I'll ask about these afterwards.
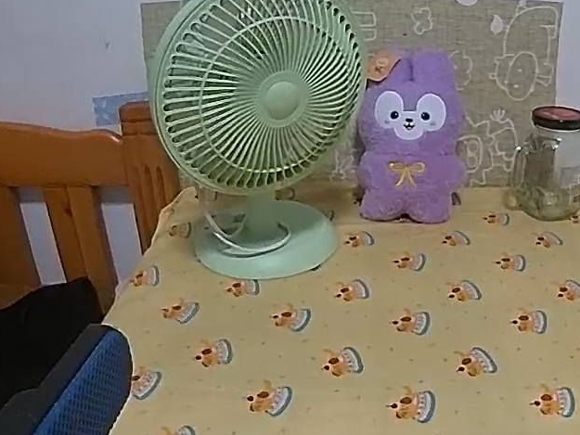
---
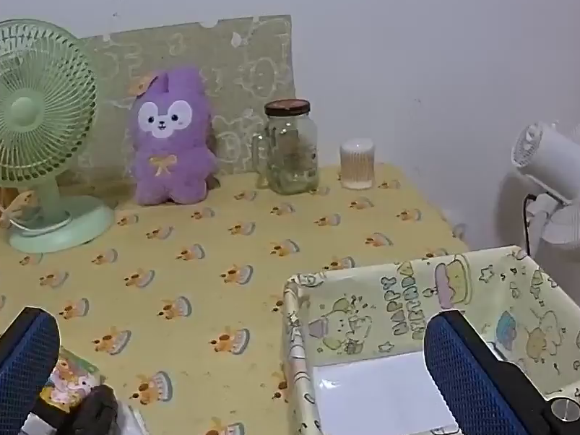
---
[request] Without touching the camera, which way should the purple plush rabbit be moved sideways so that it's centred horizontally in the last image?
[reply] Right.
